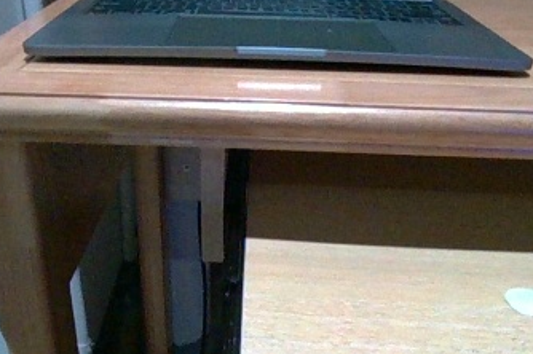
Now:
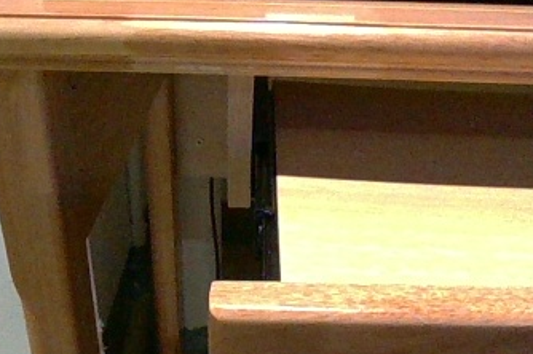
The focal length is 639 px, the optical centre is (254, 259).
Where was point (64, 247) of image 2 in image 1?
[47, 297]
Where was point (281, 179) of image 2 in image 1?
[250, 242]
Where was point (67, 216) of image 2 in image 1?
[50, 267]
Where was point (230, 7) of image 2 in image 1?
[202, 81]
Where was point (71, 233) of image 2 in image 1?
[54, 283]
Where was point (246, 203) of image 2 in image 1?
[219, 258]
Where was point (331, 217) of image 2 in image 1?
[293, 283]
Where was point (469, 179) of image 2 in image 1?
[428, 240]
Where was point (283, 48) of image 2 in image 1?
[249, 125]
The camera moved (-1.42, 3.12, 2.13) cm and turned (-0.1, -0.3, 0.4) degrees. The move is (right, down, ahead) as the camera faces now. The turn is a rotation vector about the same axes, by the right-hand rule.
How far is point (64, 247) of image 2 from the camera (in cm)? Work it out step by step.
Match in image 1: (47, 297)
Lens distortion: small
Without the rotation = (47, 297) rotated by (0.1, 0.3, -0.4) degrees = (51, 297)
Parallax in y = 297 - 247 = 50 px
Pixels from centre = 297 - 259 = 38 px
Depth = (focal length · move down - pixels from centre · move ahead) / parallax = (639 · 3.12 - 38 · 2.13) / 50 = (1993.68 - 80.94) / 50 = 1912.74 / 50 = 38.3 cm
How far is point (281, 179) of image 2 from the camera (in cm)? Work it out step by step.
Match in image 1: (250, 242)
Lens distortion: small
Without the rotation = (250, 242) rotated by (0.1, 0.3, -0.4) degrees = (253, 241)
Parallax in y = 241 - 179 = 62 px
Pixels from centre = 241 - 259 = -18 px
Depth = (focal length · move down - pixels from centre · move ahead) / parallax = (639 · 3.12 - (-18) · 2.13) / 62 = (1993.68 - (-38.34)) / 62 = 2032.02 / 62 = 32.8 cm
